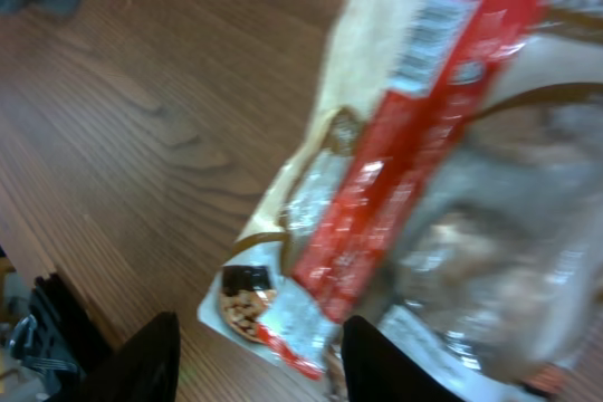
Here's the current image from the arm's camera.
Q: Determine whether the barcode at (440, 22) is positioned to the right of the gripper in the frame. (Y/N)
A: Y
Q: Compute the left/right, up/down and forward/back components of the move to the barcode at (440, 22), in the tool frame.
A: right: 2.3in / up: 2.9in / forward: 2.4in
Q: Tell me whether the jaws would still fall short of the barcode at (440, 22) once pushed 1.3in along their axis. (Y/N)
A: Y
